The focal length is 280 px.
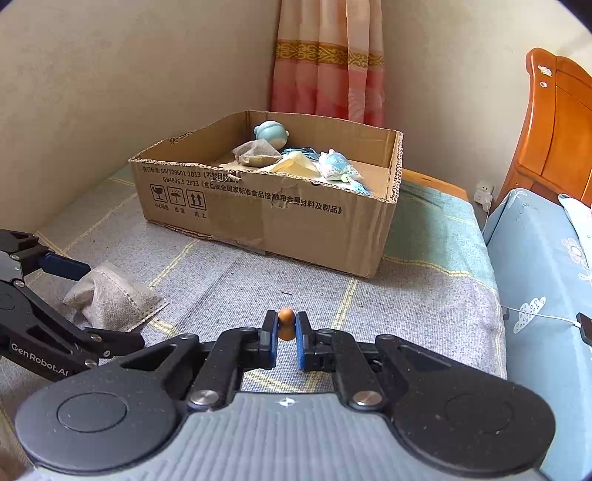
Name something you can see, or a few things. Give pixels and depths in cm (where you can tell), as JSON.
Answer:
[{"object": "pink curtain", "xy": [328, 59], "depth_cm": 65.4}, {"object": "blue-covered mattress", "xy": [536, 278]}]

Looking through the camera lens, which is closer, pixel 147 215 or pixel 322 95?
pixel 147 215

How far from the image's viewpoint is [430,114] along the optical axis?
93.4cm

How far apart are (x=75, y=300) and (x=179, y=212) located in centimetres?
13.1

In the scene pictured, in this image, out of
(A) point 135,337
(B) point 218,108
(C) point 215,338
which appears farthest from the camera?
(B) point 218,108

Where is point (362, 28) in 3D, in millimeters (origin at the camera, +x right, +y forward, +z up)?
(224, 592, 673)

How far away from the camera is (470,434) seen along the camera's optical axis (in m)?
0.037

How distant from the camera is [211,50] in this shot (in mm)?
488

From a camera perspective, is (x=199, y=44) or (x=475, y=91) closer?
(x=199, y=44)

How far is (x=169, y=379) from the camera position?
0.063 metres

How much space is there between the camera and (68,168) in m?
0.315

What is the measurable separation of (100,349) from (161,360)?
8.8 cm

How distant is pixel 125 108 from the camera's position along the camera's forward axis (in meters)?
0.372

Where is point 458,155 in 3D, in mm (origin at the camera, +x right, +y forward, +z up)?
(746, 973, 427)

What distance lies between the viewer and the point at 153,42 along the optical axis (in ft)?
1.144

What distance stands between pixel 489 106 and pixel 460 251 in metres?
1.016

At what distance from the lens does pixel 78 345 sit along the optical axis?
114 mm

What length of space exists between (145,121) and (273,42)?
1.738ft
